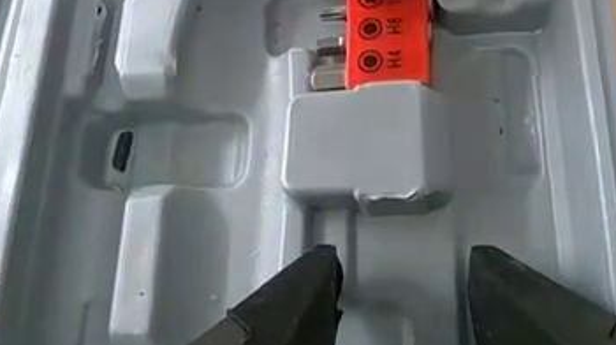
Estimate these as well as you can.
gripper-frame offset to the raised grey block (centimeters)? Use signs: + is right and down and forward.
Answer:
-0.8, -2.5, 0.4
